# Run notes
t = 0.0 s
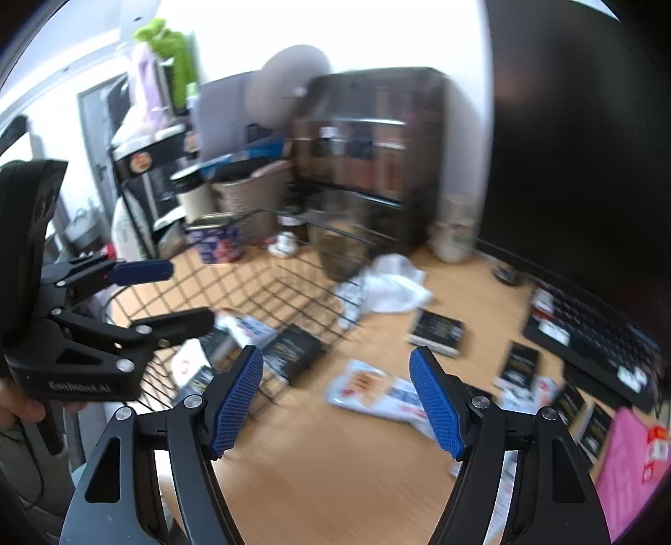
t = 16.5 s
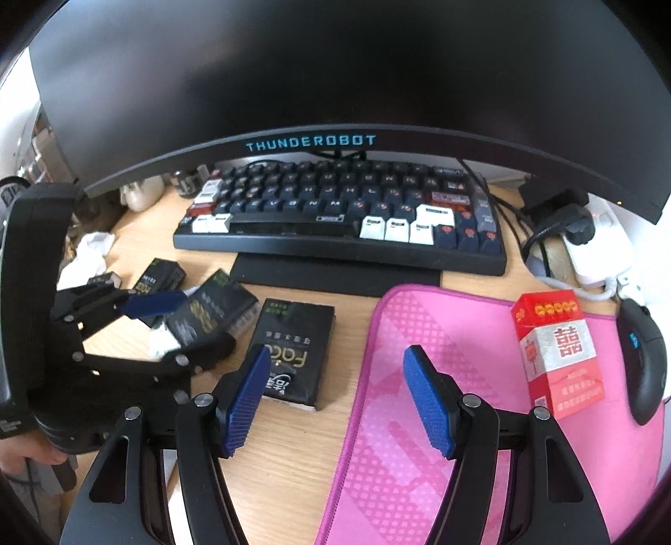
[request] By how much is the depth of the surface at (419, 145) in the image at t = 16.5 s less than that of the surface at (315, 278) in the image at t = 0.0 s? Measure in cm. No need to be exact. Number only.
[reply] 30
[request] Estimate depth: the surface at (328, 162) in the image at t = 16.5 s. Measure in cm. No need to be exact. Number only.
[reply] 24
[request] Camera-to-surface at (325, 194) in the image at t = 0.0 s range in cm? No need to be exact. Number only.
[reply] 38
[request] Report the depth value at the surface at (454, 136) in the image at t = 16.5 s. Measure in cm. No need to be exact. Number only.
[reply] 10
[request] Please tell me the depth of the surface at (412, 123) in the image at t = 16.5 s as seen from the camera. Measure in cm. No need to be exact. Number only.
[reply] 10
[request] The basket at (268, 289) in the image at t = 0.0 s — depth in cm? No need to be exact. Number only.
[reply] 40
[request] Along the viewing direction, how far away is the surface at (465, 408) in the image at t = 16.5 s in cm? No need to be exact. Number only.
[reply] 7
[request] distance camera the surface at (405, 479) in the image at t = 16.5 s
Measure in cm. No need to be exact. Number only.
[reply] 11
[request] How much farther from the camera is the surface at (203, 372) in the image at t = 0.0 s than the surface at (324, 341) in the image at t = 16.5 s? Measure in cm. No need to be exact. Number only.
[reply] 9
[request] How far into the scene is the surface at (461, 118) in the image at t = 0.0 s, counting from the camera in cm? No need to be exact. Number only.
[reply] 33
